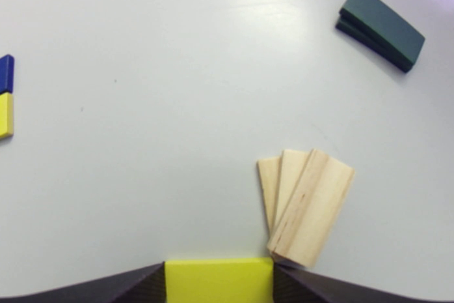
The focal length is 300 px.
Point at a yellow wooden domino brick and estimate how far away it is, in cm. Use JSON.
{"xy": [214, 285], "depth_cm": 11.1}
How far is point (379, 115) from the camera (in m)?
0.113
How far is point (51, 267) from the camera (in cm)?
11.5
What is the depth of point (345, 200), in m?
0.114
